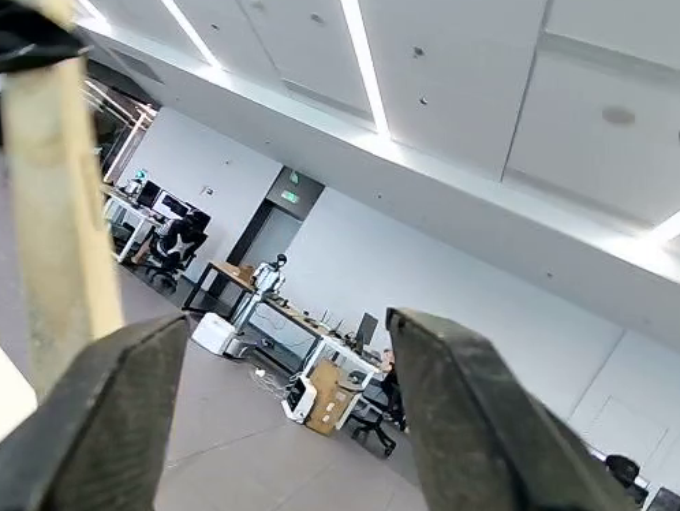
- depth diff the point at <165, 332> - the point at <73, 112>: -72 millimetres
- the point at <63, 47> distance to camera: 159 millimetres
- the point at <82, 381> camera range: 61 millimetres
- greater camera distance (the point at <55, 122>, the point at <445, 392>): The point at <55, 122>
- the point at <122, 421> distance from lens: 65 millimetres
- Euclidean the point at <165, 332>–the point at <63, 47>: 144 millimetres
